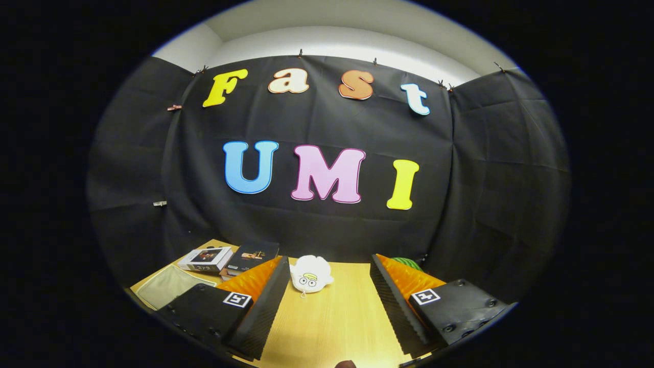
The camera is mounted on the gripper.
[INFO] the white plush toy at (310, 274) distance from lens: 512 mm.
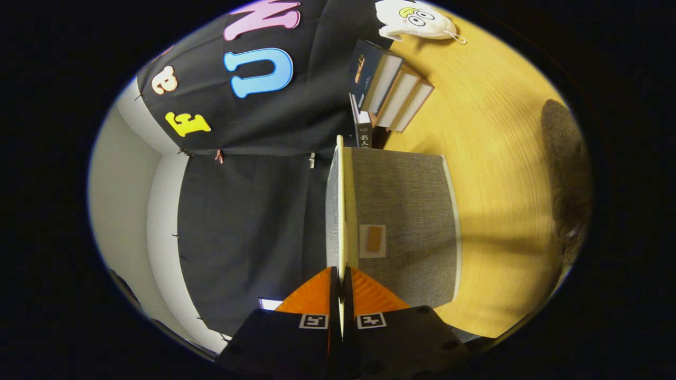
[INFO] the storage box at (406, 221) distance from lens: 192 mm.
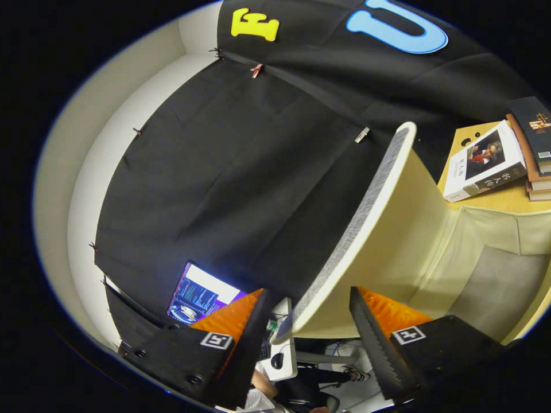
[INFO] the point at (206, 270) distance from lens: 677 mm.
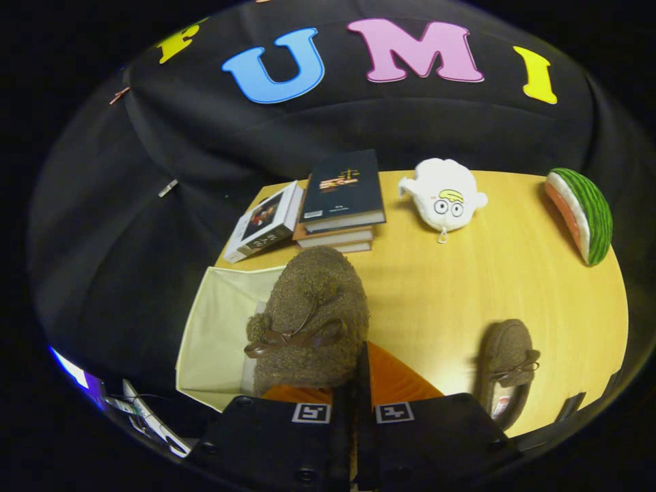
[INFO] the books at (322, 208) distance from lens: 439 mm.
